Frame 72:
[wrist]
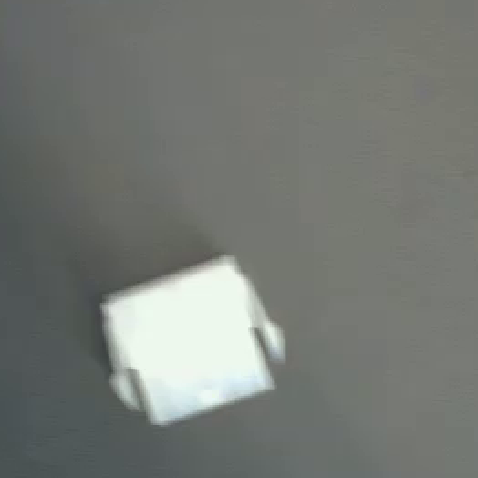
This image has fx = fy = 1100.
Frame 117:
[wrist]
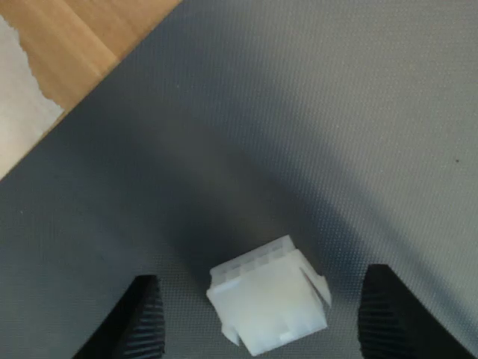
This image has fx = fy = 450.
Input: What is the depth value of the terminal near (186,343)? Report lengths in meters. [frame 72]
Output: 0.198 metres
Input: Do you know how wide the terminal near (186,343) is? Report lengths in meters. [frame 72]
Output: 0.031 metres
